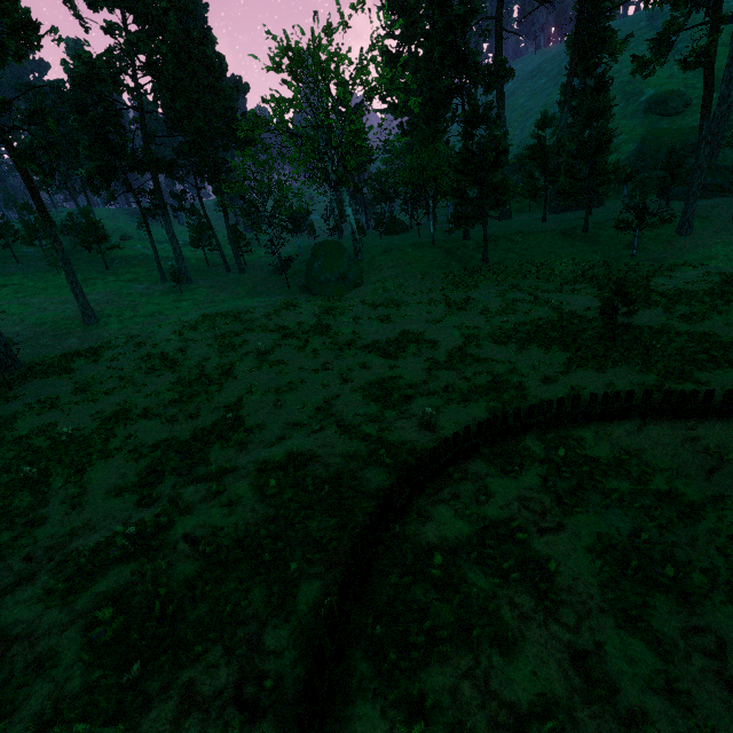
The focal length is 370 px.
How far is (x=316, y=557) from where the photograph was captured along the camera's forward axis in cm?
892

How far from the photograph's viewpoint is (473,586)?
8.70m

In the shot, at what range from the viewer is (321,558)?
8930 millimetres

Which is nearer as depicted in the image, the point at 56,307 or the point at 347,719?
the point at 347,719

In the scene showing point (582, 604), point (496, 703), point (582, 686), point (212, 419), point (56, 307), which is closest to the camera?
point (496, 703)

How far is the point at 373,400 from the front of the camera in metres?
17.8

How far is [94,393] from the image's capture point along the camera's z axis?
2209cm

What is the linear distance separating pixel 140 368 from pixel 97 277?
117 ft

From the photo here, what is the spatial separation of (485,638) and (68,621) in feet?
29.3

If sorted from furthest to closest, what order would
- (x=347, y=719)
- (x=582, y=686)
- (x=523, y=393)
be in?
(x=523, y=393), (x=582, y=686), (x=347, y=719)

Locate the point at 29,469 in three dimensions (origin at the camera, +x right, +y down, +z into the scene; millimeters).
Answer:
(-13697, 4163, 14883)

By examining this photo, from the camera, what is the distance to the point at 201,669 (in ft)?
22.4

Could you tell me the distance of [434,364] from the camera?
2067cm

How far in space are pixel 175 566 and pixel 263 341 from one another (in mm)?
19692

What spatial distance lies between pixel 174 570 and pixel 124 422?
12885 millimetres

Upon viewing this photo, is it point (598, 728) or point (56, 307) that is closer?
point (598, 728)

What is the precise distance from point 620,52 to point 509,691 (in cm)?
6501

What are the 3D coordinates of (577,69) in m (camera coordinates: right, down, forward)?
(26.40, -37.13, 45.78)

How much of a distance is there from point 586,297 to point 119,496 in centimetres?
3002

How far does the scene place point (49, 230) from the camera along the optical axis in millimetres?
32531

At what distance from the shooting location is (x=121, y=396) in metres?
21.4

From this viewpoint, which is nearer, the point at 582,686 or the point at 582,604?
the point at 582,686

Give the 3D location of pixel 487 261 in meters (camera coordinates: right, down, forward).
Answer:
(12.26, -10.63, 37.19)
